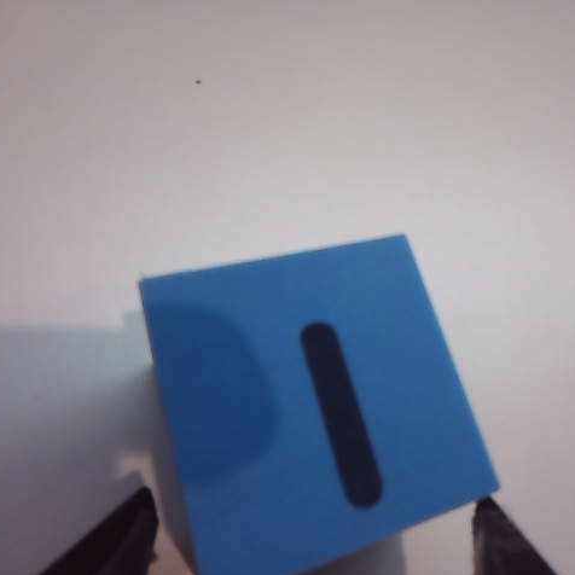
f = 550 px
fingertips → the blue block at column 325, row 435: 1.5 centimetres
